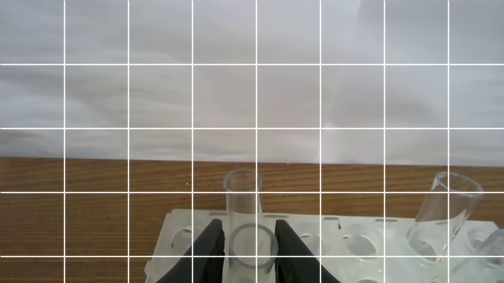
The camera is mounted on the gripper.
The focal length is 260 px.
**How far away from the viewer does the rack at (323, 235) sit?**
13.3 cm

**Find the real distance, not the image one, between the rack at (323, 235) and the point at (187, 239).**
7.2 cm

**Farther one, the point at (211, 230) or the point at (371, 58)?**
The point at (371, 58)

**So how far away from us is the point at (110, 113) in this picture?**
28.0 cm

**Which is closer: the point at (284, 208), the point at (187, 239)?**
The point at (187, 239)

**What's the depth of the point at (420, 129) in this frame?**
28.6 cm

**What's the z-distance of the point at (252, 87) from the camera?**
26.0 cm

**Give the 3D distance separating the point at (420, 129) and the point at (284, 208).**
18.0 cm

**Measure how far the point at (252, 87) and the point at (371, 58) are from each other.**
11.6 cm

